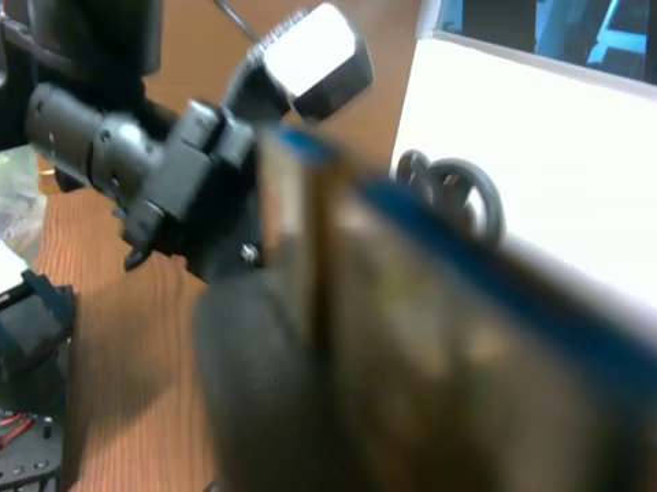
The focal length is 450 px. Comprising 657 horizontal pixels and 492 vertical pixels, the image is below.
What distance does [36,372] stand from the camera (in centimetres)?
43.4

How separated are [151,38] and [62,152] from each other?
2.81 inches

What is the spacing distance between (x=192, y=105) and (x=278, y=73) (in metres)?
0.044

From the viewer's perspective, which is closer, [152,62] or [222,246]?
[222,246]

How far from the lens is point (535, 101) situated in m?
0.772

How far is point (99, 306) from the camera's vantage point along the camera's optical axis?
65.1cm

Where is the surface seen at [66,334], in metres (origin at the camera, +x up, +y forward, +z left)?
(-0.086, 0.423, 0.254)

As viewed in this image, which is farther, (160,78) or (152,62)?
(160,78)

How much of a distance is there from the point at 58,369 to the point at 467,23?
38.29 inches

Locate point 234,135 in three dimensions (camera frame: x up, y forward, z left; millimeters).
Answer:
(44, 175, 37)

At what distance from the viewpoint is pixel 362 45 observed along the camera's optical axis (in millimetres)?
201

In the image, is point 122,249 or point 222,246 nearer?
point 222,246

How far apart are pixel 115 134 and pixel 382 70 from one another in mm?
916

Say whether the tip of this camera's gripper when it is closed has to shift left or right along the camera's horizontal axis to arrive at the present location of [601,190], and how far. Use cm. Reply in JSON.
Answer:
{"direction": "right", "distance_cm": 41.6}

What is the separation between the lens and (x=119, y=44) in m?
0.200

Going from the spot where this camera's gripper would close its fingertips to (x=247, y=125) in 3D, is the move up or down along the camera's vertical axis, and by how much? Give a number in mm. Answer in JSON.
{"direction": "up", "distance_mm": 83}

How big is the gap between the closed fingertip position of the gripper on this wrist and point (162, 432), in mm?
470

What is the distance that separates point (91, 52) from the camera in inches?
7.77

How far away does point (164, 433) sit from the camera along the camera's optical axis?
0.490 meters

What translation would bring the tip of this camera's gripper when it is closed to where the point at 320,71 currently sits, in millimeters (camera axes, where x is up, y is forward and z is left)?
(111, 100, 1)

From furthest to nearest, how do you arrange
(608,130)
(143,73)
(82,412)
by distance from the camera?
(608,130) → (82,412) → (143,73)

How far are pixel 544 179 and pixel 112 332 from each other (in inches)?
28.66

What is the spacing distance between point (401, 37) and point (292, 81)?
0.910 meters

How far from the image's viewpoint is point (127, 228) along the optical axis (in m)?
0.174

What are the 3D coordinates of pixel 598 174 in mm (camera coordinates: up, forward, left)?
(109, 679, -411)

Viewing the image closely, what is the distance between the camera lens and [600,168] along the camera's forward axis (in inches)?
26.61

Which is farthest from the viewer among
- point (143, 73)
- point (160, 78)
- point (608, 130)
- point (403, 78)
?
point (403, 78)
